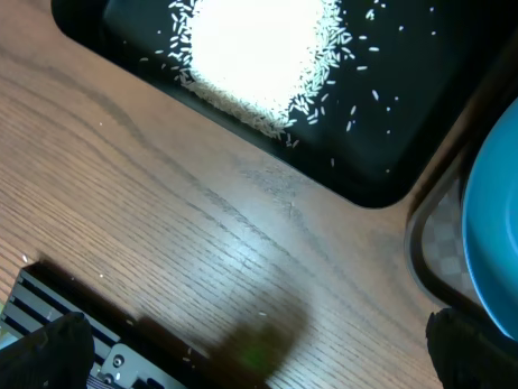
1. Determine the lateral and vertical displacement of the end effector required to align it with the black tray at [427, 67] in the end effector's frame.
right 11.3 centimeters and up 4.7 centimeters
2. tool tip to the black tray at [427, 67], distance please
approx 22.2 centimeters
